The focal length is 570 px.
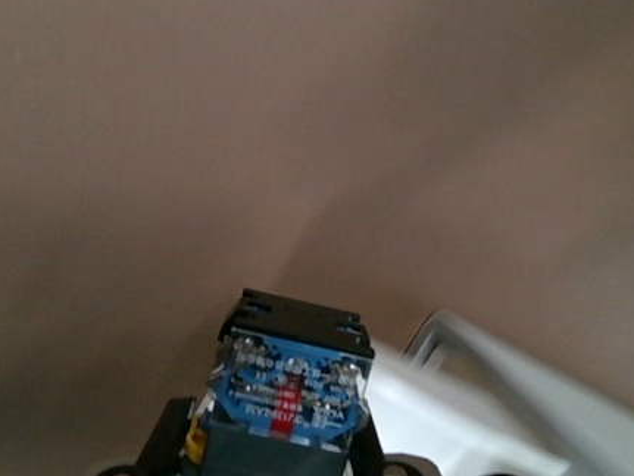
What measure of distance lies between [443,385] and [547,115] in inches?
6.65

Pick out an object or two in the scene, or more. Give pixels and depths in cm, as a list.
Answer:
- green-capped button [283,395]: 13.0 cm

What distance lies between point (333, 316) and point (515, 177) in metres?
0.23

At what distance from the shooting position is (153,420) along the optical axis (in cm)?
33.4

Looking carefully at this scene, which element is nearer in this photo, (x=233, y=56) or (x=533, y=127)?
(x=233, y=56)

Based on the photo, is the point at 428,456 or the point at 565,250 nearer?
the point at 428,456

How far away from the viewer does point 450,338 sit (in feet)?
1.10

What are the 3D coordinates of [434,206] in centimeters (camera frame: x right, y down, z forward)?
(6.9, -1.9, 33.5)

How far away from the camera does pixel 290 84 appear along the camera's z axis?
29.5cm

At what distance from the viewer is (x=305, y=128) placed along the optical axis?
304 millimetres

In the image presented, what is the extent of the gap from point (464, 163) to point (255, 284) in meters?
0.14

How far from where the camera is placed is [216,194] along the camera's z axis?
30.4 centimetres

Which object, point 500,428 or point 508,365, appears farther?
point 508,365

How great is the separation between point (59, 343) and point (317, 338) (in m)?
0.23

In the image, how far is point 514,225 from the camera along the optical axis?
1.152 feet

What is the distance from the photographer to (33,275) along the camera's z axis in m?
0.29

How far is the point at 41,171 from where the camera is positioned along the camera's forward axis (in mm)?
280

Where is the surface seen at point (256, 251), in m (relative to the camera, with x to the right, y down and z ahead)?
(-0.034, 0.008, 0.318)
